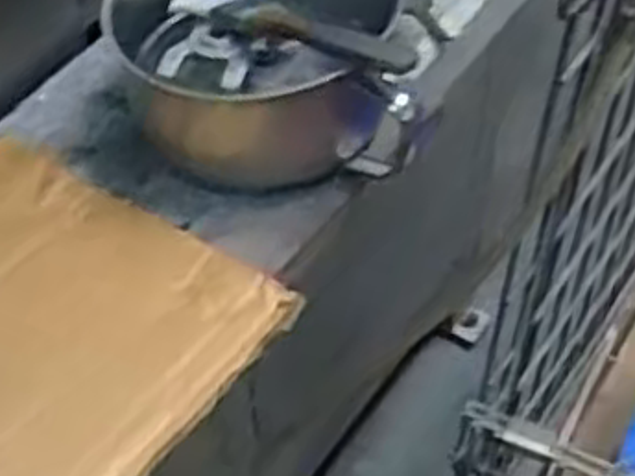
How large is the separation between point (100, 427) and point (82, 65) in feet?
0.776

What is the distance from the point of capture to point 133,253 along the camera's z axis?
1.979 feet

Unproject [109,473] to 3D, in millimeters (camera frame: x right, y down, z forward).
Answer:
(-89, 101, 518)

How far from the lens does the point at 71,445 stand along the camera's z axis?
535 mm

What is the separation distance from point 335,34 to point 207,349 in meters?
0.156

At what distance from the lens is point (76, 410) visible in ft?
1.796

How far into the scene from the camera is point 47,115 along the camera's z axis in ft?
2.240

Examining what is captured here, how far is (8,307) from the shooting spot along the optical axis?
581 millimetres

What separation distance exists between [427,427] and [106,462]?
900 millimetres

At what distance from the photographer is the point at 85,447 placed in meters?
0.533

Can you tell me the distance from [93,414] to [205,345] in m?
0.060

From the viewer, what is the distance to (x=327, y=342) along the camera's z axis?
51.91 inches

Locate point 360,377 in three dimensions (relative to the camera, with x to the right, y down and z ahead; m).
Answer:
(0.048, 0.153, 1.352)

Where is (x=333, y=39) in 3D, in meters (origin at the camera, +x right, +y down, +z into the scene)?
(0.007, -0.091, 0.576)

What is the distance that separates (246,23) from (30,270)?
0.538 ft

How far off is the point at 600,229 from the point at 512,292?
0.191m

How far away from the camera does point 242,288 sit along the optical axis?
1.885 feet

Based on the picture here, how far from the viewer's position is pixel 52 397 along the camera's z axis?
1.811 feet
